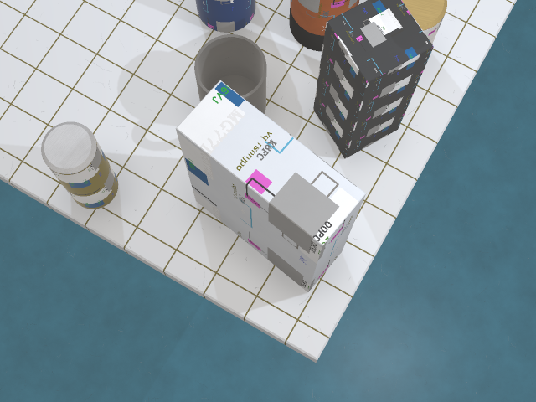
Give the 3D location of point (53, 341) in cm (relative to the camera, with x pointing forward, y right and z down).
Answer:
(160.6, -41.1, 26.8)

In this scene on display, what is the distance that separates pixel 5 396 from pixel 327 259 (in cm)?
98.9

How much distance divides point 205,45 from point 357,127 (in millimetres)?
178

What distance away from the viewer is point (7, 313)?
1.620m

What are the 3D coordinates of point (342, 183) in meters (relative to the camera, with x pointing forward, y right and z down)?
(0.696, 0.062, -0.014)

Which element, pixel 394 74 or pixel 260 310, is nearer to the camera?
pixel 394 74

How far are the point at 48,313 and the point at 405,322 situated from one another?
0.690 meters

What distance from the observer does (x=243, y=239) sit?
0.913 metres

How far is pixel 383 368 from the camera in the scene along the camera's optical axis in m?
1.595

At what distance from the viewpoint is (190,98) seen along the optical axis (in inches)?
37.72

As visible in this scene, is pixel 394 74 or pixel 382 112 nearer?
pixel 394 74

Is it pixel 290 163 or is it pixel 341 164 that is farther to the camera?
pixel 341 164

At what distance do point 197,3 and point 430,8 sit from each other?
266mm

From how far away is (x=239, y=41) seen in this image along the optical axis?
878 mm

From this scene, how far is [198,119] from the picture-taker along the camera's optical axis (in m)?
0.711

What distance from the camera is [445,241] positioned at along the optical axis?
1.664 m

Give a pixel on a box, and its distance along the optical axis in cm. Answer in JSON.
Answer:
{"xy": [368, 72], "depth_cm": 74.0}

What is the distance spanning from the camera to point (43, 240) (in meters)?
1.659
